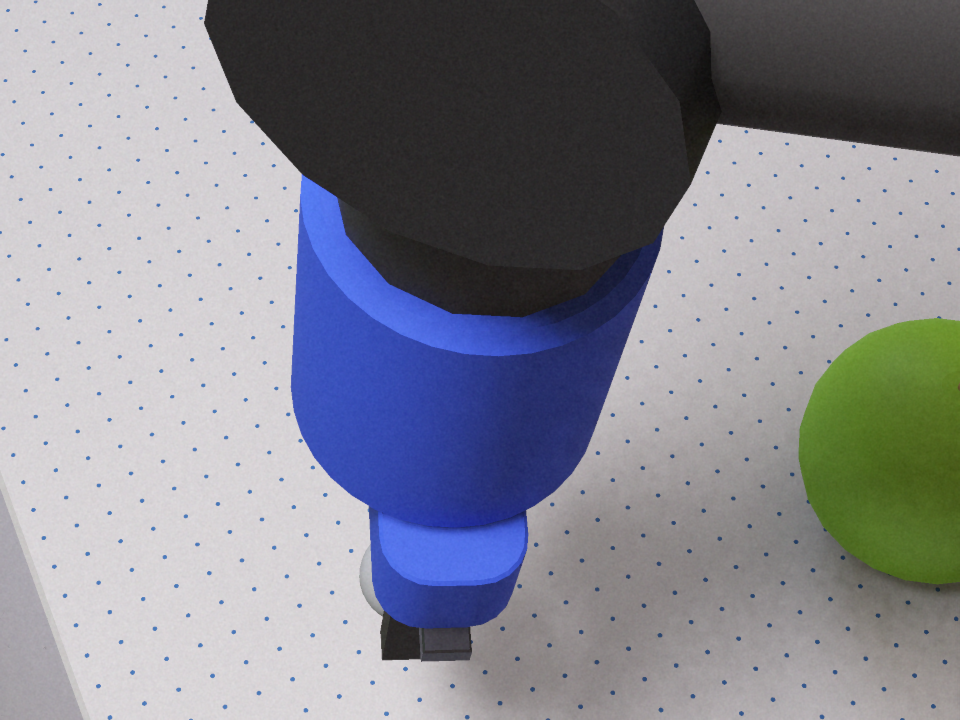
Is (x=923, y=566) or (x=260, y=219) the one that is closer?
(x=923, y=566)

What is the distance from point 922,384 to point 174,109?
299 millimetres

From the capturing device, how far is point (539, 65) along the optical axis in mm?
237

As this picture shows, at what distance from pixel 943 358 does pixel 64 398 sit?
286mm

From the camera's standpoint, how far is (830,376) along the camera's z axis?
571 mm

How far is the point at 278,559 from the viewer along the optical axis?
23.47 inches

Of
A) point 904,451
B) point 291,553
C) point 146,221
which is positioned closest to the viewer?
point 904,451

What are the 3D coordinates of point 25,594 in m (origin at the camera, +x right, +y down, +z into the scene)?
(-0.356, 0.184, 1.465)

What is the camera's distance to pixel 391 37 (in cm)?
24.4

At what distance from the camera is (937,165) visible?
2.244 feet

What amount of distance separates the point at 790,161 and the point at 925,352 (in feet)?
0.486

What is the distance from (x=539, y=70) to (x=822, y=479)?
1.138ft

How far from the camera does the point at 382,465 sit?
0.361m

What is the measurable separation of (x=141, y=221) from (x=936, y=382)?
0.935 feet

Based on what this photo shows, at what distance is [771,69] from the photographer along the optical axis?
238 mm

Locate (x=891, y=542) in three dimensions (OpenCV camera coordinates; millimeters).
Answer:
(122, 54, 553)

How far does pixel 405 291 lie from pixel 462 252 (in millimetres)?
41

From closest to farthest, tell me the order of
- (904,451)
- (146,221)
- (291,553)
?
1. (904,451)
2. (291,553)
3. (146,221)

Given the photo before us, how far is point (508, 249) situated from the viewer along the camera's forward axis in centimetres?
27.3

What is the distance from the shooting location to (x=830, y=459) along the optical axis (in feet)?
1.830

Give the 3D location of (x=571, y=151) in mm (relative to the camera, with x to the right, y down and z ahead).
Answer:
(12, -28, 249)

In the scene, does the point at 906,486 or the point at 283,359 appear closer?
the point at 906,486
